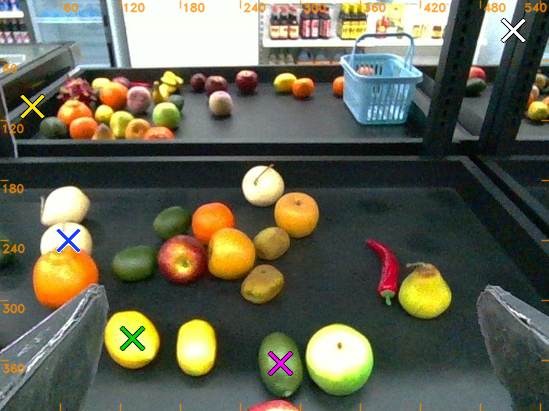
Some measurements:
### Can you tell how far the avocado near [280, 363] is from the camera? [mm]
I'd say 540 mm.

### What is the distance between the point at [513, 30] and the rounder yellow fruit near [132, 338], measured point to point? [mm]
Approximately 979 mm.

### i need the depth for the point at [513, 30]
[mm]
About 955 mm.

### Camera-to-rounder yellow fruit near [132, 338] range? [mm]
I'd estimate 556 mm.

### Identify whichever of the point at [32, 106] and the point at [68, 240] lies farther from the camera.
The point at [32, 106] sits farther back.

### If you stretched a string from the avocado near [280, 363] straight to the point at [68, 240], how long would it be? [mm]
~420 mm

